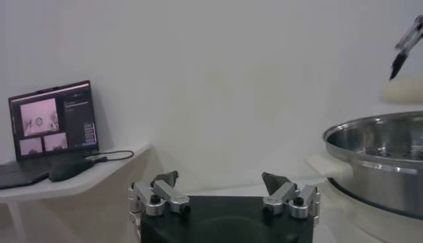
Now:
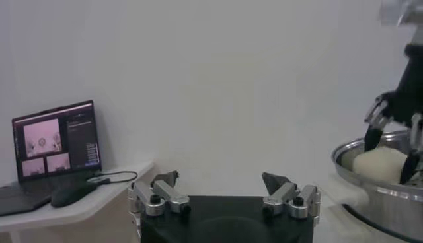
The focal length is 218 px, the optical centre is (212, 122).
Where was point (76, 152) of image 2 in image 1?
[73, 132]
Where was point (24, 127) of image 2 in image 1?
[21, 106]
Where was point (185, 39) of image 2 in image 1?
[183, 20]
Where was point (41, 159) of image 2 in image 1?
[38, 138]
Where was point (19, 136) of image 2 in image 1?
[16, 115]
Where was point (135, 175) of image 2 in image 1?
[132, 154]
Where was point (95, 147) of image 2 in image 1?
[92, 127]
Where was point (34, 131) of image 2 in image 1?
[31, 111]
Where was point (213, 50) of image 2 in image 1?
[211, 32]
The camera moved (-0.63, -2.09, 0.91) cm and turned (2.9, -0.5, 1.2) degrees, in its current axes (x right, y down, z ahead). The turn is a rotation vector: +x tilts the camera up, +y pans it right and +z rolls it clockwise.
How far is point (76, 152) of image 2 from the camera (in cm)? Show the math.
Same point in image 1: (73, 132)
Lens distortion: small
Corrected for the turn = (73, 132) rotated by (-2.9, 0.5, -1.2) degrees = (75, 146)
Disparity in y = 146 − 152 = -6 px, too small to triangulate
Depth by eye ≈ 74.8 cm
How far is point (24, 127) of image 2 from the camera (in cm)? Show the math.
Same point in image 1: (21, 106)
Lens distortion: small
Corrected for the turn = (21, 106) rotated by (-2.9, 0.5, -1.2) degrees = (25, 121)
Disparity in y = 121 − 127 = -6 px, too small to triangulate
Depth by eye ≈ 78.6 cm
